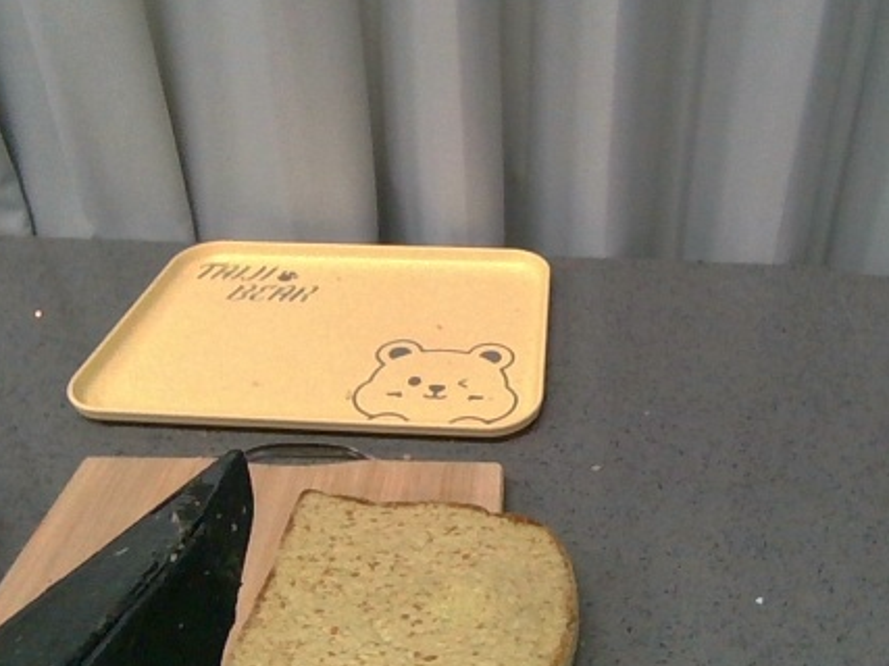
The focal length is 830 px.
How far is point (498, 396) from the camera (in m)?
0.542
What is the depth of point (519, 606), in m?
0.364
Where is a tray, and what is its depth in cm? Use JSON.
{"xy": [419, 340], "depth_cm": 60.1}
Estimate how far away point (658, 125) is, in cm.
69.9
